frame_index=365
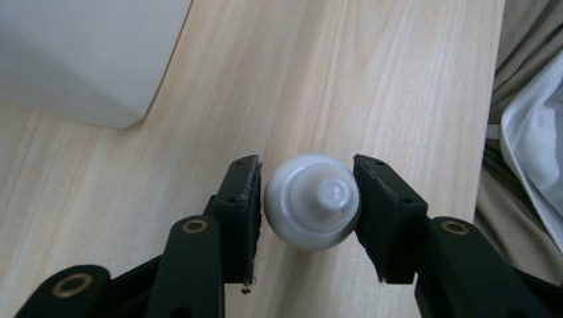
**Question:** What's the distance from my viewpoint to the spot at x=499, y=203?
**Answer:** 22.5 cm

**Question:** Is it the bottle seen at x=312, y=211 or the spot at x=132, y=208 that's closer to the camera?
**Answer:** the bottle seen at x=312, y=211

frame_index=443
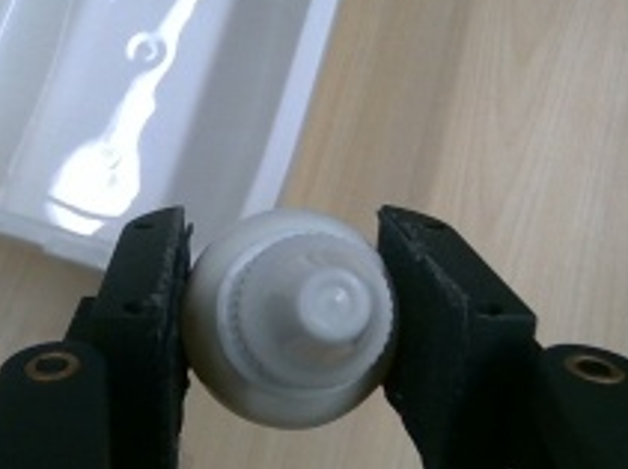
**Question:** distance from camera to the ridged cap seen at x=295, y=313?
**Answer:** 8.0 cm

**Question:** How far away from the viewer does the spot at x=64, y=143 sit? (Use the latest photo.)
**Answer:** 29.5 cm

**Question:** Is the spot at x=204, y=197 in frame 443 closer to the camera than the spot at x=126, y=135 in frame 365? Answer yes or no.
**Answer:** no

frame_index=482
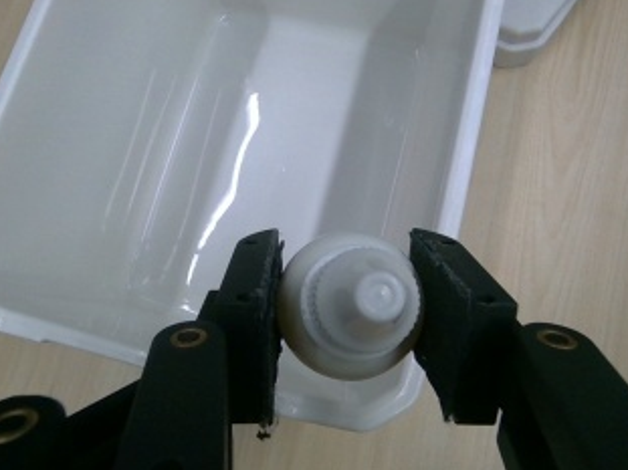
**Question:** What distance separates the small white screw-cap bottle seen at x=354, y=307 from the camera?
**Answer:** 8.1 cm

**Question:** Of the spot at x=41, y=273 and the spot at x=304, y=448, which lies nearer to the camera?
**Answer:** the spot at x=41, y=273

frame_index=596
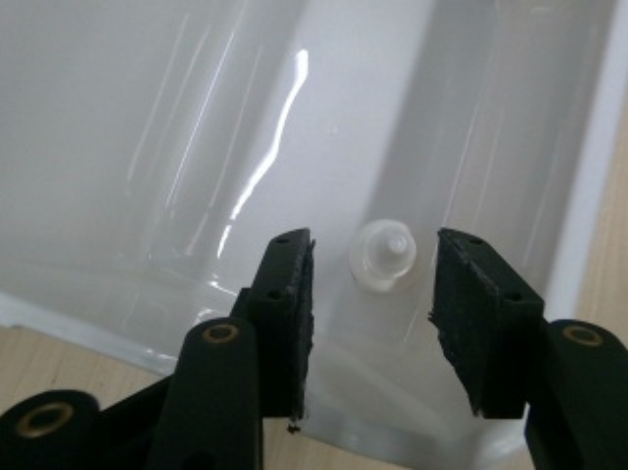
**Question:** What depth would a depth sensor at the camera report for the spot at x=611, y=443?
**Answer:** 4.7 cm

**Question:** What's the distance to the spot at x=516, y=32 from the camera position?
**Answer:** 24.1 cm

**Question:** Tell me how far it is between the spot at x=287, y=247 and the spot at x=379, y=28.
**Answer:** 20.0 cm

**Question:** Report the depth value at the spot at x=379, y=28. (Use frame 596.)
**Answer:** 24.8 cm

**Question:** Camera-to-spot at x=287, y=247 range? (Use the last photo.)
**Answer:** 9.8 cm

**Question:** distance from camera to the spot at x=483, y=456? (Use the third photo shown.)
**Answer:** 24.9 cm

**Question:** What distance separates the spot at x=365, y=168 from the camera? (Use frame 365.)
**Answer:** 9.3 cm

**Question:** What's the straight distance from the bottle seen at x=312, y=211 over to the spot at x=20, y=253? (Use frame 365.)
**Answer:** 14.4 cm

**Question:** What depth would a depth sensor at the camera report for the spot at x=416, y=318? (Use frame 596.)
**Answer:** 22.2 cm

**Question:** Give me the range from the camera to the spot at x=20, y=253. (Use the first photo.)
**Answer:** 13.4 cm

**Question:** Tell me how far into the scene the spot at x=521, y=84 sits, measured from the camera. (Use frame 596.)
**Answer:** 23.5 cm

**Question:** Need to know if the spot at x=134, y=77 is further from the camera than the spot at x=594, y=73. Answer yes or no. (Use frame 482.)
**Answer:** no

